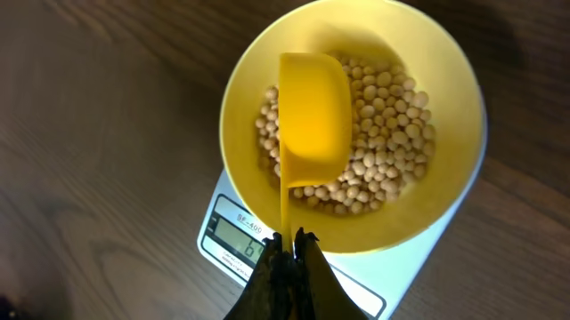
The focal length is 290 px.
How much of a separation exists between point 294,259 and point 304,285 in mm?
17

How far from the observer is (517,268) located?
0.570 feet

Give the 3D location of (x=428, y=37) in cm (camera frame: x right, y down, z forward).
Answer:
(6.1, -5.0, 11.8)

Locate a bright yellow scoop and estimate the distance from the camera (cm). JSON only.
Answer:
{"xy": [312, 116], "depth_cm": 11.5}

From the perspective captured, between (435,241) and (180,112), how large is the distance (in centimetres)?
23.0

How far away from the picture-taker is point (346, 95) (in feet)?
0.399

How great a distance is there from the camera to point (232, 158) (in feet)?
0.508

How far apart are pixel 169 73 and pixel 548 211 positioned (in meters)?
0.305

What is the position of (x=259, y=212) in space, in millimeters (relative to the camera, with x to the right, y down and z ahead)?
(-12, 28, 148)

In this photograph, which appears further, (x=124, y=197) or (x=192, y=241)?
(x=124, y=197)

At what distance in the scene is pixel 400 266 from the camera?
0.178 metres

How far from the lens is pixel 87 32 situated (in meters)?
0.317

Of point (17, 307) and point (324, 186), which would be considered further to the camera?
point (17, 307)

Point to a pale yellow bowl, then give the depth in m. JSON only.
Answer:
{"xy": [445, 71], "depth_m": 0.122}

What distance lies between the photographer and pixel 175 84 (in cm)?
27.1

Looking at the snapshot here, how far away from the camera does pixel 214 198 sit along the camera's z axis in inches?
9.11

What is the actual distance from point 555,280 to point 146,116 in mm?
335

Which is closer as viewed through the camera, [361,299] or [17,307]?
[361,299]

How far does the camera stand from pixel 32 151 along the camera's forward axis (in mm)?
357
